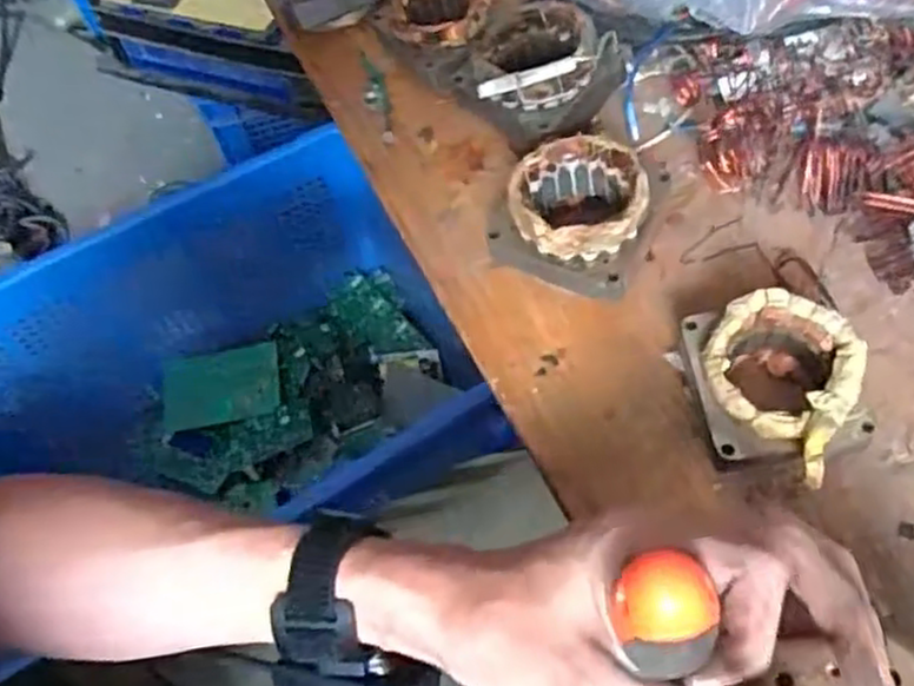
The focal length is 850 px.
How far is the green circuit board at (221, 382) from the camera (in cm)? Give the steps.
Opposite edges: (161, 399), (280, 374)
Real size ~ 15.7 cm
Apparent size = sqrt((280 - 161)**2 + (399 - 374)**2) = 122 px
Distance from the camera = focal length * real size / apparent size = 850 * 15.7 / 122 = 109.4 cm
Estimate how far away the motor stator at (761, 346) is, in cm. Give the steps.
Opposite edges: (809, 298), (809, 486)
Real size ~ 8.8 cm
Apparent size = 486 - 298 = 188 px
Distance from the camera = focal length * real size / apparent size = 850 * 8.8 / 188 = 39.8 cm
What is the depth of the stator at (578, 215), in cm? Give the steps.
Opposite edges: (489, 214), (650, 214)
Real size ~ 8.7 cm
Apparent size = 650 - 489 = 161 px
Distance from the camera = focal length * real size / apparent size = 850 * 8.7 / 161 = 45.9 cm
